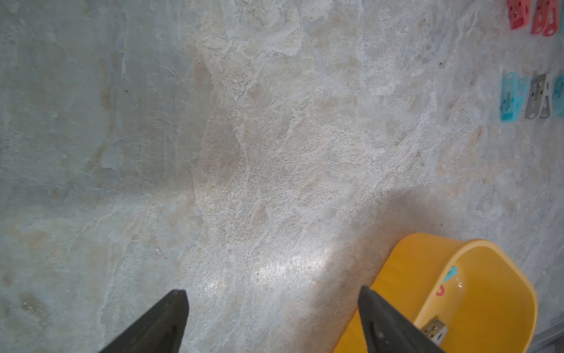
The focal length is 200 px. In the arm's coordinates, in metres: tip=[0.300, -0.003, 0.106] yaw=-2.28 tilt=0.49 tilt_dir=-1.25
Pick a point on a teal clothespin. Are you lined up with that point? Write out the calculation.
Teal clothespin: at (510, 101)
Where the gripper would land: (248, 234)
Offset right in the picture ≈ 0.349 m
Offset up in the picture ≈ 0.145 m
Picture right, in the arm's axes = (cos(yaw), sin(yaw)) = (cos(-2.28), sin(-2.28)) = (-0.651, -0.759)
Picture up, in the arm's axes = (-sin(yaw), cos(yaw)) = (0.759, -0.651)
Move = offset right · picture right + offset up · picture up = 0.349 · (-0.651, -0.759) + 0.145 · (0.759, -0.651) = (-0.117, -0.359) m
New position = tip + move = (0.300, -0.003) + (-0.117, -0.359) = (0.183, -0.362) m
Distance to move = √((-0.117)² + (-0.359)²) = 0.378 m
Lined up (within 0.02 m)? 0.378 ≥ 0.02, so no
